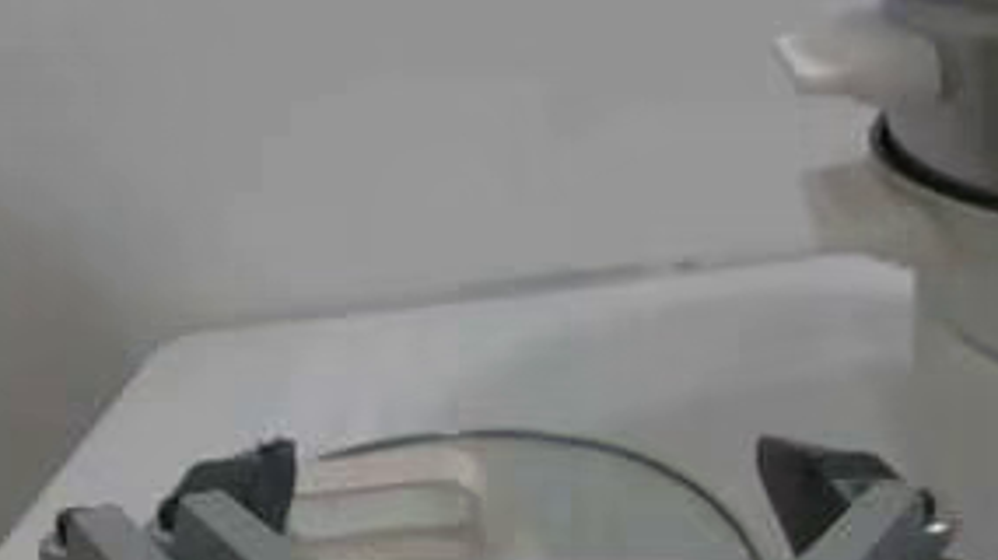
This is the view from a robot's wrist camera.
**Question:** From this photo, how wide is the whitish handle at <859, 61>? Use mm.
**Answer:** 52 millimeters

